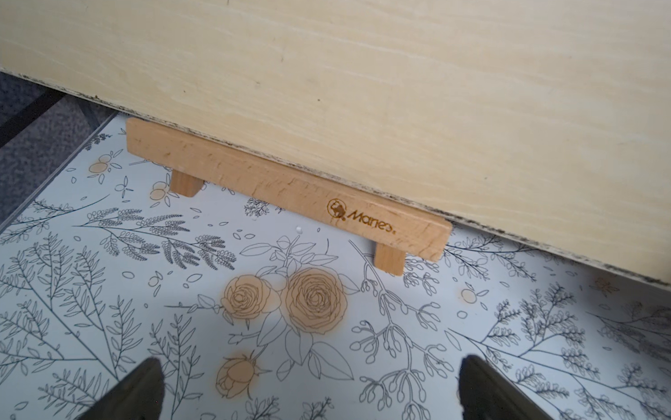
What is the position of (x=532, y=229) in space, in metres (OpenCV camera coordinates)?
(0.098, 0.009, 0.163)

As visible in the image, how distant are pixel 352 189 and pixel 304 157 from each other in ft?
0.11

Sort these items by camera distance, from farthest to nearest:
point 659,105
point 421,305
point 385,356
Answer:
point 421,305
point 385,356
point 659,105

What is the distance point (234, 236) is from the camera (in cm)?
20.3

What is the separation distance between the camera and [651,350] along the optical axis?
0.20 metres

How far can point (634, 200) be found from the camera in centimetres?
14.9

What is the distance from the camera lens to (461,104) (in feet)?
0.48

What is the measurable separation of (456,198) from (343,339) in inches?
3.72

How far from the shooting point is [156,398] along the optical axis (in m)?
0.09

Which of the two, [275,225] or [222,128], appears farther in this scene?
[275,225]

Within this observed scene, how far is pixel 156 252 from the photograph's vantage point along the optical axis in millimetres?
188

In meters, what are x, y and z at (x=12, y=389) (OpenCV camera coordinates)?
(-0.156, 0.081, 0.136)

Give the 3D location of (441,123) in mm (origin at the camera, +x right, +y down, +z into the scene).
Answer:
(51, -39, 151)

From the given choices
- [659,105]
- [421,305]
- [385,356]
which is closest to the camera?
[659,105]

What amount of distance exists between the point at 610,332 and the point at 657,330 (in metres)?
0.03

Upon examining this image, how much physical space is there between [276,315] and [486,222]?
0.407ft

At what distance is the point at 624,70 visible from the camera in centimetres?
13.0

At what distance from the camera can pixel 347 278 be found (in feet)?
0.65

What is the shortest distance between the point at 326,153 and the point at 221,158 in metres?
0.06

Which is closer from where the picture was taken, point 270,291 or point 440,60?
point 440,60

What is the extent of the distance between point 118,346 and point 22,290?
0.235ft

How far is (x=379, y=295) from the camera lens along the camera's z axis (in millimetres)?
193

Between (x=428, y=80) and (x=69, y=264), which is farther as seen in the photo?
(x=69, y=264)
